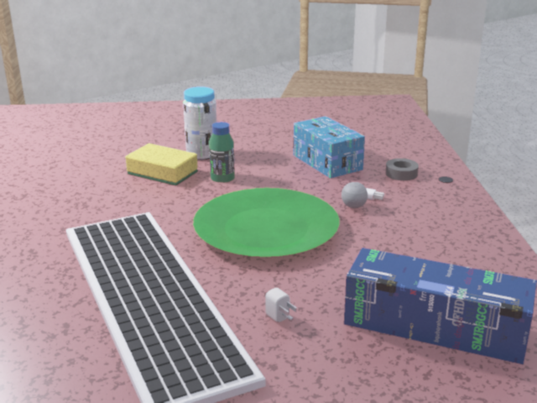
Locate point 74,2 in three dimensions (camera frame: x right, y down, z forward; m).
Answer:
(-0.921, -0.941, 3.392)

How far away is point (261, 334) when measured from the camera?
0.864 metres

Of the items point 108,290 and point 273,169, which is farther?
point 273,169

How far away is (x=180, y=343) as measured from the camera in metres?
0.826

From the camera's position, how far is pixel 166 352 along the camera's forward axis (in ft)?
2.665

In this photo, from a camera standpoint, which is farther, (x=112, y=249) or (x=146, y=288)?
(x=112, y=249)

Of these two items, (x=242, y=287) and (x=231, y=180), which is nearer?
(x=242, y=287)

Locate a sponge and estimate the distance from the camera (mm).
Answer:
(162, 164), 1238 mm

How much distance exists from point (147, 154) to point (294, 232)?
0.346 meters

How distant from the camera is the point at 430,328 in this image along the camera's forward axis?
32.88 inches

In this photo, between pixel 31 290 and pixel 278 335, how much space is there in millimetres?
344

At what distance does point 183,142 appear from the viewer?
1426mm

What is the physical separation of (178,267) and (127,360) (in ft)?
0.641

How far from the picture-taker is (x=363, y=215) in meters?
1.140

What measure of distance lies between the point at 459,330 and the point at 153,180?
637 millimetres

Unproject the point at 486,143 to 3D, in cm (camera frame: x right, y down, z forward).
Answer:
(92.5, -24.4, 303.9)

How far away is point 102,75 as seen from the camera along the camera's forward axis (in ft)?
11.839

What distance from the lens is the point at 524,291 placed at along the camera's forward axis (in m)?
0.816
